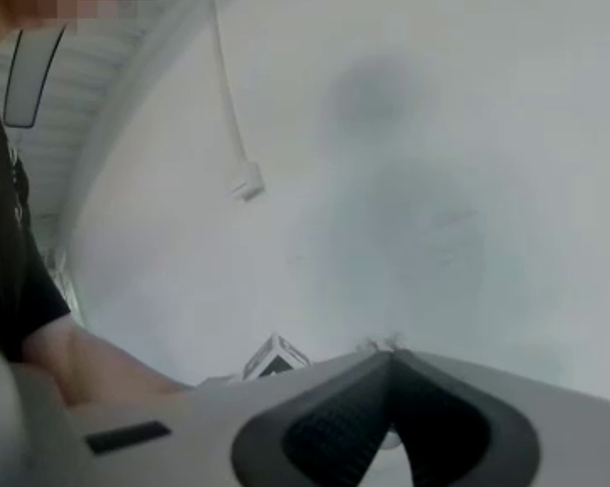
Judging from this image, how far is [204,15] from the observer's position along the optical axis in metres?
0.861

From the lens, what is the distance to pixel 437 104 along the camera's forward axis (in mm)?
460

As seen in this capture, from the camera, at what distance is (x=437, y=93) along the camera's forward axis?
45.5 cm

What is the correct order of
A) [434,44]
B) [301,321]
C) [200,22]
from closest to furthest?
1. [434,44]
2. [301,321]
3. [200,22]

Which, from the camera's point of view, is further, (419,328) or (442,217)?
(419,328)

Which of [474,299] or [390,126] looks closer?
[474,299]

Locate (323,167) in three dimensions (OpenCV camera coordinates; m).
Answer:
(0.042, -0.194, 0.636)

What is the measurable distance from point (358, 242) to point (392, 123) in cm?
29.9

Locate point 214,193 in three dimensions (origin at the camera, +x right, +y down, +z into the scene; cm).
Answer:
(-31.0, -16.2, 87.5)

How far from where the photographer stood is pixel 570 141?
312mm

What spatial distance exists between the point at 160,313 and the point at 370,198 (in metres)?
1.172

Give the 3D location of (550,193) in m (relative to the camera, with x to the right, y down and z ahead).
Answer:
(0.496, -0.099, 0.356)

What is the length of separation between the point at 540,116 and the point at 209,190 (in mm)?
982

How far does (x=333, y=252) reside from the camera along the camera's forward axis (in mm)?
655

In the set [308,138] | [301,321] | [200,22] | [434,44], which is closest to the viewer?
[434,44]

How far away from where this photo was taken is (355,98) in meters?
0.564

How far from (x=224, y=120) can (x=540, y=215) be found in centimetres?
94.7

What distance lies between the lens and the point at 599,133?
0.268 metres

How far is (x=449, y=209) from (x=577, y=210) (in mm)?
291

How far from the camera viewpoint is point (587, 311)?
0.333 meters

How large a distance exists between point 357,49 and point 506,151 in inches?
17.95

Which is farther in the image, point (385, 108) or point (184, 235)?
point (184, 235)

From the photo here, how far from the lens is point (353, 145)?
0.583 meters
